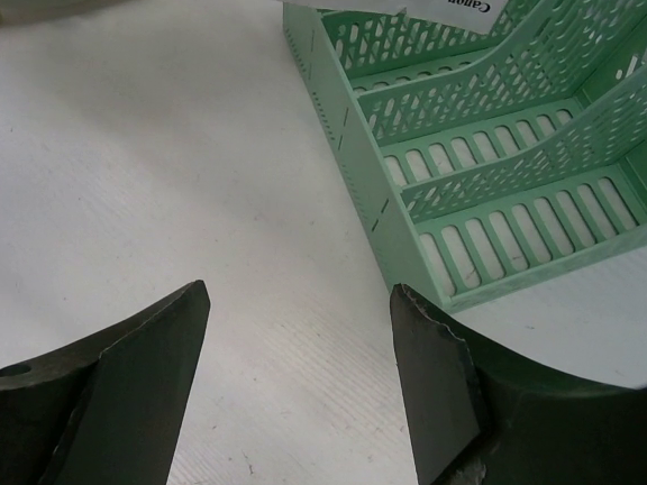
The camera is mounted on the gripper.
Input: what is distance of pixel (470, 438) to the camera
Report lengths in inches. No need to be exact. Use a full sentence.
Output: The range from the camera to pixel (470, 438) is 3 in.
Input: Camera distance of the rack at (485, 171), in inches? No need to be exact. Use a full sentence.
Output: Relative to the camera, the rack at (485, 171) sits at a depth of 13 in.
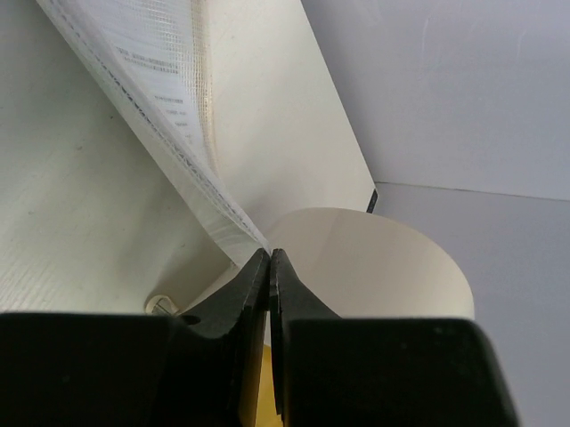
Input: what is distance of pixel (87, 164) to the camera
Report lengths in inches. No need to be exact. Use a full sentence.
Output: The range from the camera to pixel (87, 164) is 10 in.
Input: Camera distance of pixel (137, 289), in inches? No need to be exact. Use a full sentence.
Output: Relative to the camera, pixel (137, 289) sits at a depth of 12 in.
